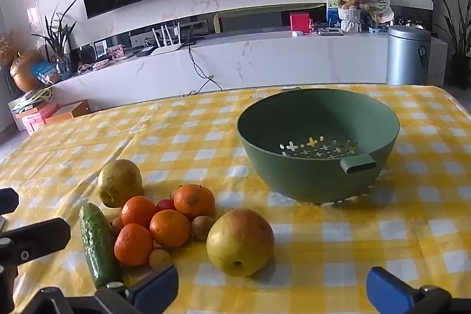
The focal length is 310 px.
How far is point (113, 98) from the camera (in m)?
1.880
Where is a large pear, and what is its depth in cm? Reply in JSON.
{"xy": [240, 242], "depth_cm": 25.9}
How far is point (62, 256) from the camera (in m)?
0.325
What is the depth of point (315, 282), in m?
0.279
